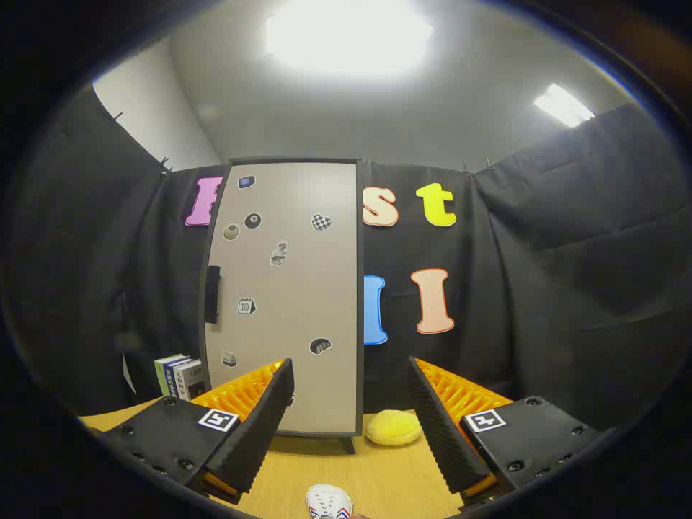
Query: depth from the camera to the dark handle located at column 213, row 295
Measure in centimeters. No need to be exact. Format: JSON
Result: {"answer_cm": 44}
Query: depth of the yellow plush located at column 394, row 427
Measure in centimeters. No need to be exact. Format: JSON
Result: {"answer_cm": 45}
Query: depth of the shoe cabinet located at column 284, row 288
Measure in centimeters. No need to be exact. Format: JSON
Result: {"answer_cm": 46}
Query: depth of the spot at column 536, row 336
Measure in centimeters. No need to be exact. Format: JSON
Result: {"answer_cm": 66}
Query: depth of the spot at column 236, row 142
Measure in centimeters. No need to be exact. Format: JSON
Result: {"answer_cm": 193}
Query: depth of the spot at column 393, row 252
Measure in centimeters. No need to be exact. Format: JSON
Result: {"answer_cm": 95}
